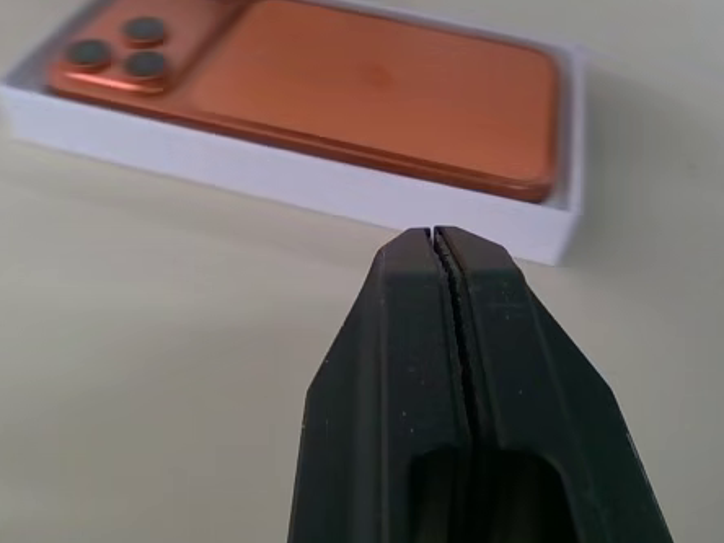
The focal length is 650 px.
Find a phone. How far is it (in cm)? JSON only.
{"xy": [362, 90], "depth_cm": 19.3}
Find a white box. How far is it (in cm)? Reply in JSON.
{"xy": [537, 230], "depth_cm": 17.4}
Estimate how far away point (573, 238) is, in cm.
19.2
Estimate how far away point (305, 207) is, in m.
0.19
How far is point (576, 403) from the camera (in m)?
0.06
